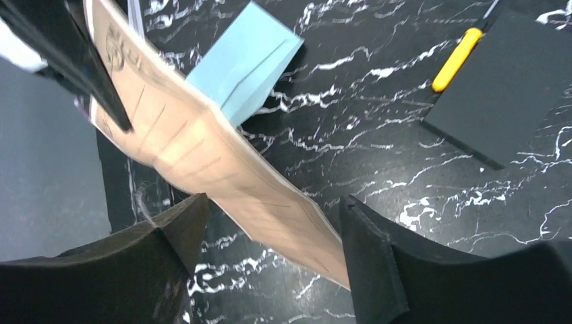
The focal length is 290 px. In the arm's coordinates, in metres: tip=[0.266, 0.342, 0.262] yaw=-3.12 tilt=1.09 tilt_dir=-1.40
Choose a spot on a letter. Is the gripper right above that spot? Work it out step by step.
Letter: at (223, 162)
Going straight down, the gripper lands at: (330, 214)
Gap right in the image ≈ -0.026 m
Gap up in the image ≈ 0.021 m
Image right, in the arm's axes = (cos(yaw), sin(yaw)) = (cos(-3.12), sin(-3.12)) = (-1.000, -0.022)
Image up, in the arm's axes = (-sin(yaw), cos(yaw)) = (0.022, -1.000)
Move = gap right × image right + gap up × image up = -0.026 × (-1.000, -0.022) + 0.021 × (0.022, -1.000) = (0.026, -0.020) m
Goal = tip + move = (0.266, 0.342) + (0.026, -0.020) = (0.292, 0.322) m
Length of the move = √(0.026² + (-0.020)²) = 0.033 m
Lined up (within 0.02 m)? 0.033 ≥ 0.02, so no
